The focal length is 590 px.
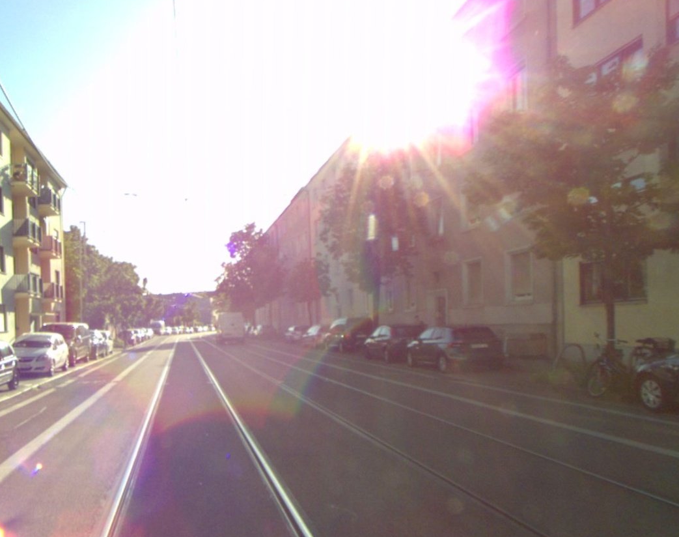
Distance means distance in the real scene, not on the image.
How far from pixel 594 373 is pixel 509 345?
9.63m

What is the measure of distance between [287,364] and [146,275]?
37.5 meters

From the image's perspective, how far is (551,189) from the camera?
48.2 feet

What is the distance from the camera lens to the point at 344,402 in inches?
500

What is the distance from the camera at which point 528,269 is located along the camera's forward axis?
23.4 metres

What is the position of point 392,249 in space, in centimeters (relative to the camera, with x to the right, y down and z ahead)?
(186, -73, 2766)

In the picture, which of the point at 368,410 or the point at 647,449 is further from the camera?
the point at 368,410

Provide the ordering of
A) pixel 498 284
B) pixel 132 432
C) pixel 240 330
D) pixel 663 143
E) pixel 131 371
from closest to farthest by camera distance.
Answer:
pixel 132 432 → pixel 663 143 → pixel 131 371 → pixel 498 284 → pixel 240 330

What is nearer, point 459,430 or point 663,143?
point 459,430

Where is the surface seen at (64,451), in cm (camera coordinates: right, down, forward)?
(-372, 249, 729)

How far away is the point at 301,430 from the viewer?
30.1ft

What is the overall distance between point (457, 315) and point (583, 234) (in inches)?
509

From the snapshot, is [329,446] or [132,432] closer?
[329,446]

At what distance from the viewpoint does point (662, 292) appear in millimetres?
17505

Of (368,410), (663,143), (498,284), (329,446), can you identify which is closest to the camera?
(329,446)

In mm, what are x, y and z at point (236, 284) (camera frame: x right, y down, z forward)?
(-12884, 1824, 72619)

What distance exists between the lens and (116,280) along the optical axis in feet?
153

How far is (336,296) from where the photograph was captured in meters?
46.8

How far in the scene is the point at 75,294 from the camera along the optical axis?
44055 mm

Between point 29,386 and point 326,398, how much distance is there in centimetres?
891

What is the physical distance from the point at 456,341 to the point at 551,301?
3.90 metres

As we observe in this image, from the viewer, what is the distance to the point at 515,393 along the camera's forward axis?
15406mm

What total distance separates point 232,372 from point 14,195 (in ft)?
57.5
